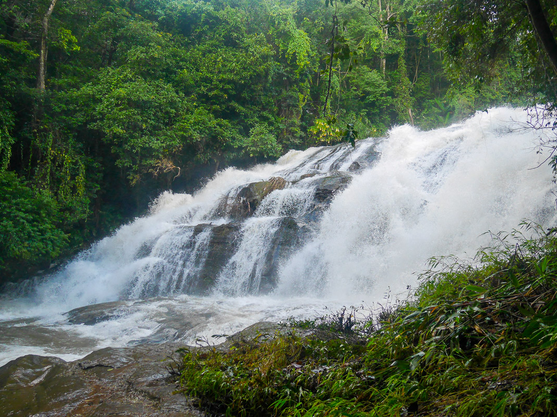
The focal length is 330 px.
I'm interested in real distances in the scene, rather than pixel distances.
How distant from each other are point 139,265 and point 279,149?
32.3 feet

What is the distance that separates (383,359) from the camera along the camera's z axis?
2.46 meters

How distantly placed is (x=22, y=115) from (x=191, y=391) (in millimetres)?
13575

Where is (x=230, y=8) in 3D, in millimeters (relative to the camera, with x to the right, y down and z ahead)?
(-2830, -11816, 19672)

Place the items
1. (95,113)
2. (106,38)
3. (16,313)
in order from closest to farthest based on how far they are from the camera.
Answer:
(16,313) → (95,113) → (106,38)

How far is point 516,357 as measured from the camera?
6.27 feet

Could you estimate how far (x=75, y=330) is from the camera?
7525mm

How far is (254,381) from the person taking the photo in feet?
8.58

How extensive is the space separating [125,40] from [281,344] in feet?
58.5

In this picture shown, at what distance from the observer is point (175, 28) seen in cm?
2019

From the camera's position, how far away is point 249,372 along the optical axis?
2782 mm

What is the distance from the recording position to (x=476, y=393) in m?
1.75

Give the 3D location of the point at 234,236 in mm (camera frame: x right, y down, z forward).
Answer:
(-1406, 888, 10711)

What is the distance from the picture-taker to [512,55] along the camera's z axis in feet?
17.7

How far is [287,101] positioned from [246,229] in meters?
11.9

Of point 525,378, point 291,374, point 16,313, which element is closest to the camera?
point 525,378

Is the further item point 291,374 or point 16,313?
point 16,313

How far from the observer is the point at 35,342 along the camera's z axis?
692 cm

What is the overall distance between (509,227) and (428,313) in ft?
19.0

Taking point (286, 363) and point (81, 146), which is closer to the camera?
point (286, 363)

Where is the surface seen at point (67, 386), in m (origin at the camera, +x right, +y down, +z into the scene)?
(-2.23, 1.89, 3.51)

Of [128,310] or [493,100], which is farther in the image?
[493,100]

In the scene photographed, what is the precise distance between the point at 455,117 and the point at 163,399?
2505 cm
